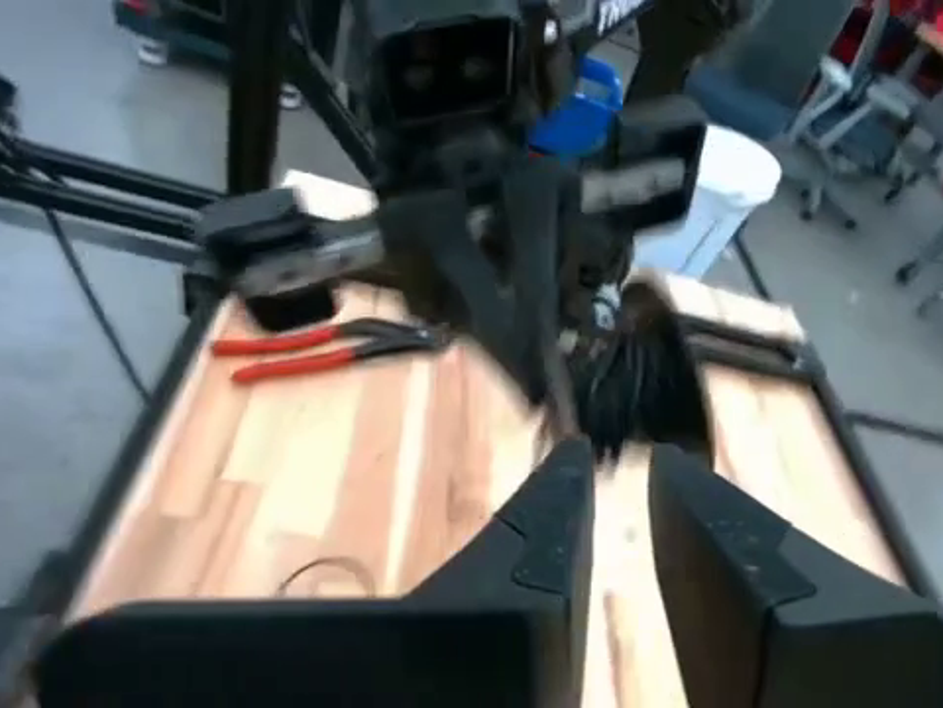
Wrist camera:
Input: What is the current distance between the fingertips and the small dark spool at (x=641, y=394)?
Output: 6 cm.
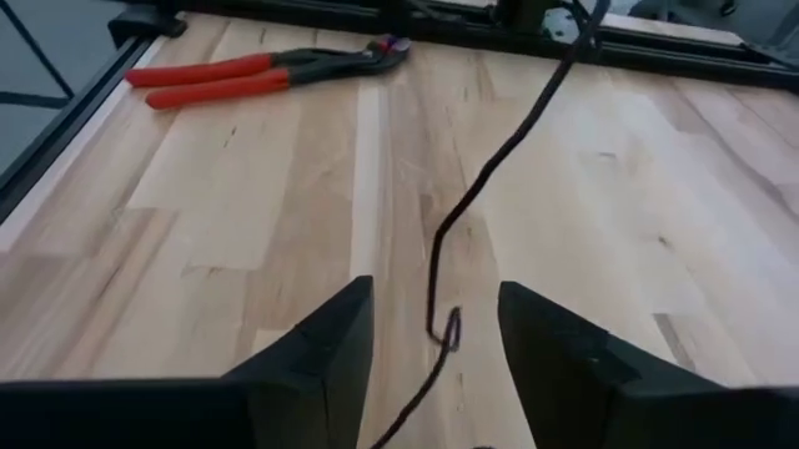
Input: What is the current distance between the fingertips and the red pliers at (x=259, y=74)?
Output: 30 cm.
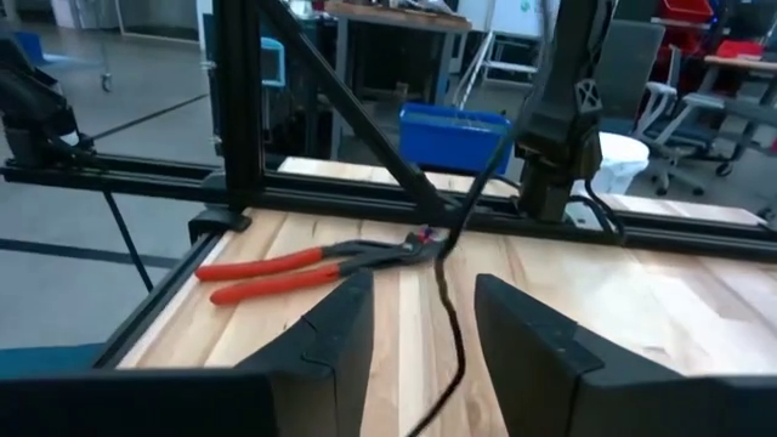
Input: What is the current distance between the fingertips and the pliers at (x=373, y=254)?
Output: 28 cm.
